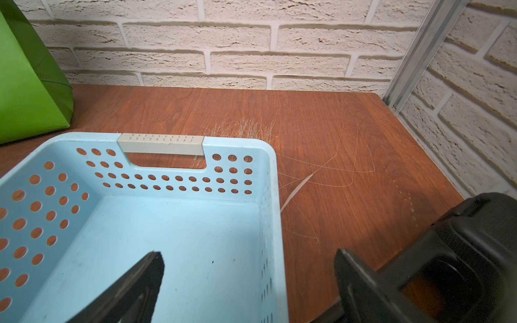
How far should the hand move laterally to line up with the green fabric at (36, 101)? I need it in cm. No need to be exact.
Maybe 32 cm left.
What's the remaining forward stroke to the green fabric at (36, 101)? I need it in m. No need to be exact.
0.21 m more.
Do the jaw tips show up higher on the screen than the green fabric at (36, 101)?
No.
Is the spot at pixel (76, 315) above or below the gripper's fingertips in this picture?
The spot at pixel (76, 315) appears below the gripper's fingertips in the picture.
